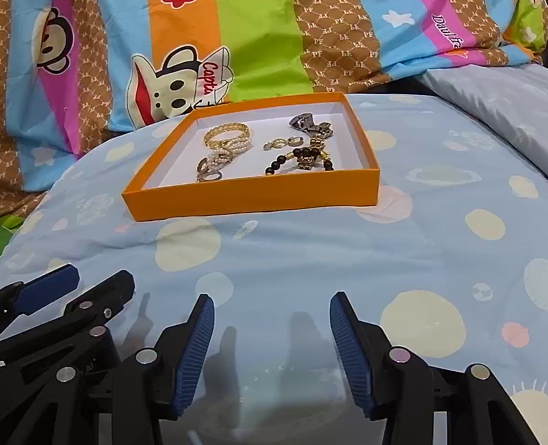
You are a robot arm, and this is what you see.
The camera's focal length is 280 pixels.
Prompt: I need the actual distance from the spot at (346, 363) to the spot at (188, 127), not the on-screen one. Report lengths in cm. Tell me briefly.
Response: Roughly 34.2 centimetres.

Prompt: In this photo, does the spot at (336, 26) lie less than 100 centimetres from the point the shot was taken from?
Response: Yes.

Prompt: Depth check: which is nearer the camera, the spot at (299, 188) or the spot at (188, 127)? Tell me briefly.
Response: The spot at (299, 188).

Prompt: Please give distance of the spot at (144, 34) from the spot at (476, 184). Report lengths in cm. Tell me briefly.
Response: Around 57.1 centimetres, point to point.

Prompt: For this image, determine the depth of the spot at (266, 305). Report lengths in cm. Tell me briefly.
Response: Depth: 15.6 centimetres.

Prompt: Let me know the depth of the spot at (144, 34). Report lengths in cm. Tell me briefly.
Response: 41.1 centimetres.

Prompt: The spot at (346, 363) is how far from the camera, in cm? Tell me briefly.
Response: 9.0 centimetres, roughly.

Prompt: Quick one: depth of the spot at (476, 184), in cm? Tell me briefly.
Response: 20.4 centimetres or so.

